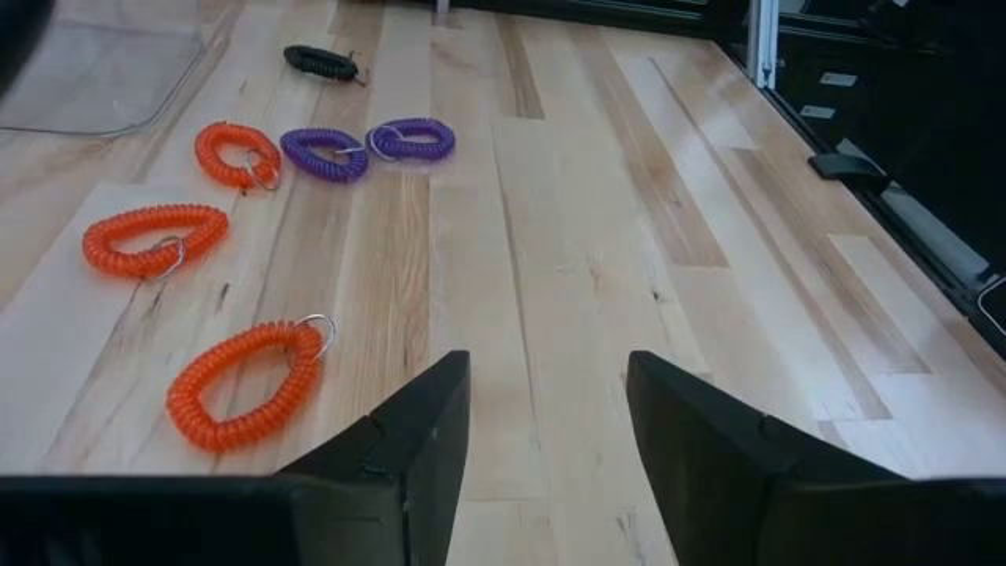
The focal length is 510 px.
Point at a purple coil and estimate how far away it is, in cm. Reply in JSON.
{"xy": [299, 140], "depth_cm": 31.9}
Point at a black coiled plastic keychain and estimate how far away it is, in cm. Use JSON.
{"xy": [308, 60], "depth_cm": 39.1}
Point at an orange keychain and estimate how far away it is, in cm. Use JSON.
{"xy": [214, 434], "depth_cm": 18.8}
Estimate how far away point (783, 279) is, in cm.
31.2
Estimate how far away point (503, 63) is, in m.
0.46
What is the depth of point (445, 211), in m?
0.31
